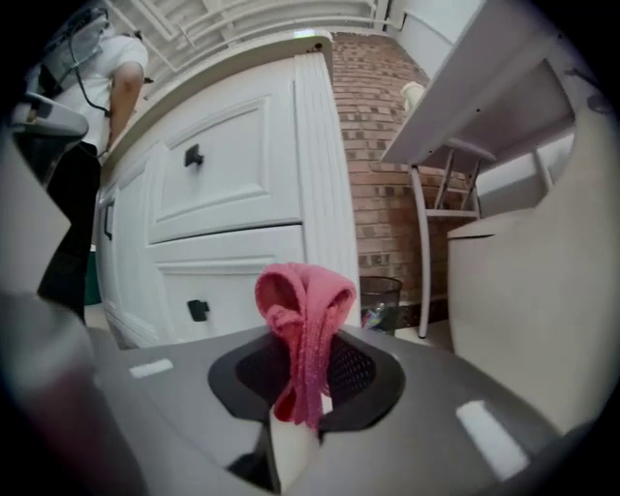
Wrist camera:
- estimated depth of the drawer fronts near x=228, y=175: 0.16 metres
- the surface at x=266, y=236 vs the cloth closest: The cloth
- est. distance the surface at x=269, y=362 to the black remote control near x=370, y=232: No black remote control visible
